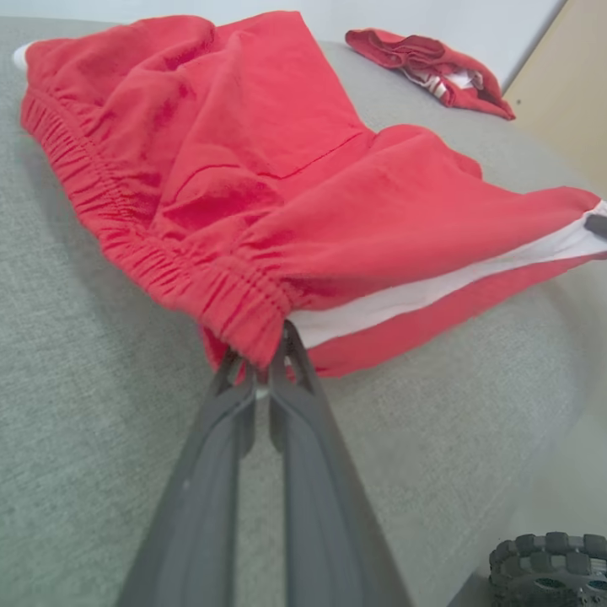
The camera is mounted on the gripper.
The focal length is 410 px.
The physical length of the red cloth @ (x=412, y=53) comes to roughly 0.23 metres.
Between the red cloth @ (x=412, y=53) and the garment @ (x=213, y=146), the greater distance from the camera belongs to the red cloth.
